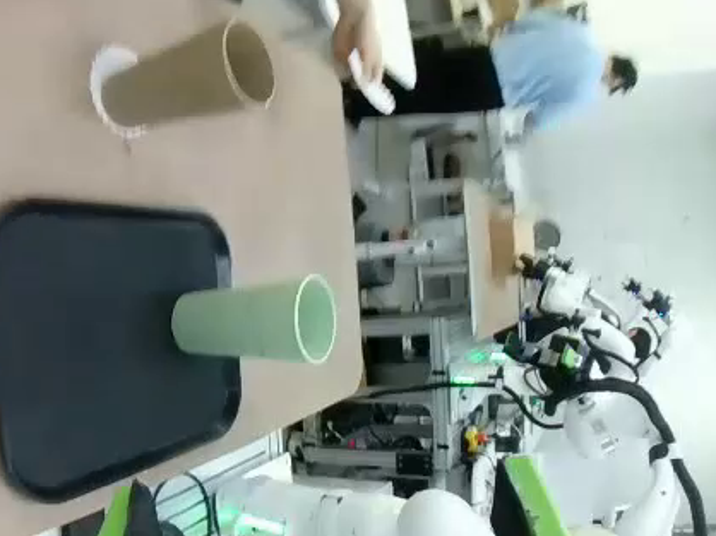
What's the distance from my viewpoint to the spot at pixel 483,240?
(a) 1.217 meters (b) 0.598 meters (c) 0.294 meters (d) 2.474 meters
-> (d) 2.474 meters
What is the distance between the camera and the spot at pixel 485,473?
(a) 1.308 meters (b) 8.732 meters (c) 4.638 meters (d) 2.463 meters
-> (d) 2.463 meters
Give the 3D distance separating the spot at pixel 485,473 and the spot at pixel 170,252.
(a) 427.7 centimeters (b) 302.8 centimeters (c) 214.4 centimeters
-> (c) 214.4 centimeters
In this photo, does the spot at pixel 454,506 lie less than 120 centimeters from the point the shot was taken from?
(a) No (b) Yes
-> (b) Yes
